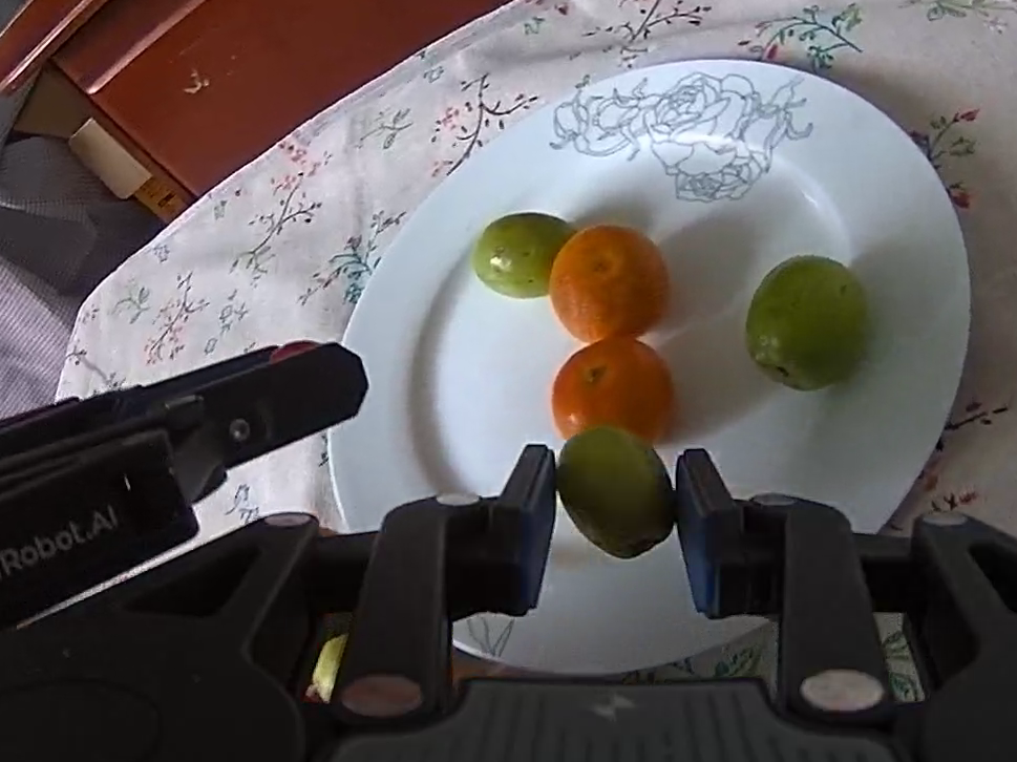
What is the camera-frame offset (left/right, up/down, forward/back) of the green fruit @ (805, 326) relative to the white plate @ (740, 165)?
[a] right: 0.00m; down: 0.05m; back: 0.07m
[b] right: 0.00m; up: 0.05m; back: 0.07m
a
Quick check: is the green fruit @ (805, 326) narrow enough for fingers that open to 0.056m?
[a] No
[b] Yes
b
